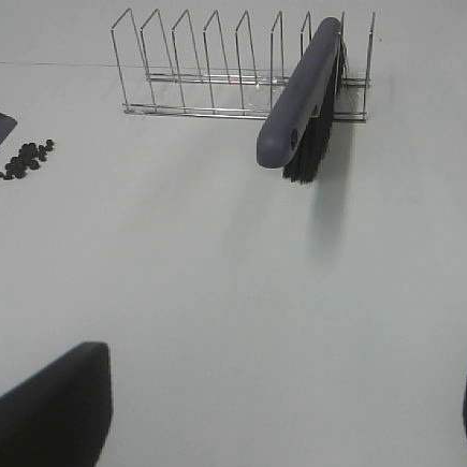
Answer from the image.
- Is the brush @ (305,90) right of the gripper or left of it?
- right
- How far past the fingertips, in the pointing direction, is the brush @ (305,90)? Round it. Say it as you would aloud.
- fifteen inches
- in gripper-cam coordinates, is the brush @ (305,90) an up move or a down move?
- up
